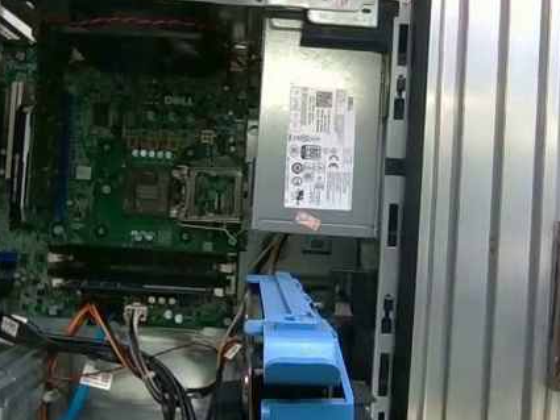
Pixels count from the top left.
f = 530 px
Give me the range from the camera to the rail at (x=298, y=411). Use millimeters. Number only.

121

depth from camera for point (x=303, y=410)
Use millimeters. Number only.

122

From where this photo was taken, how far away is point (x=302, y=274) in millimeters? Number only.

478

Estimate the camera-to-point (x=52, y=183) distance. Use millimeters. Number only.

431

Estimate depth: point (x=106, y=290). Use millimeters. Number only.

449

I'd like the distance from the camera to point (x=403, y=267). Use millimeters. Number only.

321

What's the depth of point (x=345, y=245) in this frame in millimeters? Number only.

483

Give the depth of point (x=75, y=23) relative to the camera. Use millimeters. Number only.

324

